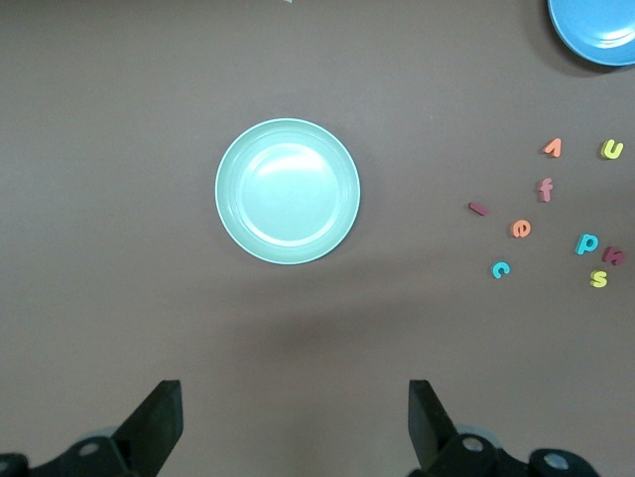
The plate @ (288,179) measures 19.6 centimetres across.
